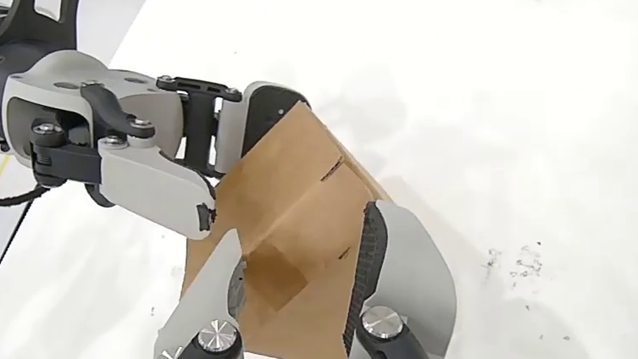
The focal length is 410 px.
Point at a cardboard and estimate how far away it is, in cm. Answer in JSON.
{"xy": [303, 221], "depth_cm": 15.2}
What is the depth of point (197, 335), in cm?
8.8
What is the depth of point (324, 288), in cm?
16.2
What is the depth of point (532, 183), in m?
0.19
